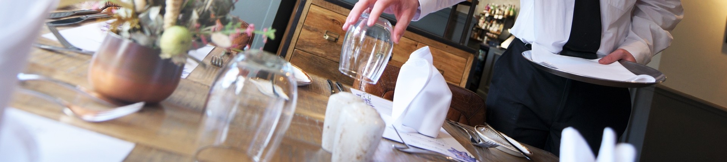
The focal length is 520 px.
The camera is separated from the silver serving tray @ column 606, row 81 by 1115 mm.
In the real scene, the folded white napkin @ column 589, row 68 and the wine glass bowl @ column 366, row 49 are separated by 691 mm, point to point.
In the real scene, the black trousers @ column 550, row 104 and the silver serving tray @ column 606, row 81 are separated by 428 mm, point to point.
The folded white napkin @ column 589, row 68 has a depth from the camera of 1259 mm.
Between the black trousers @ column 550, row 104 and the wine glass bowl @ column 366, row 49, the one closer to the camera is the wine glass bowl.
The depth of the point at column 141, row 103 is 601 mm.
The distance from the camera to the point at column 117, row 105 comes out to 588 mm.
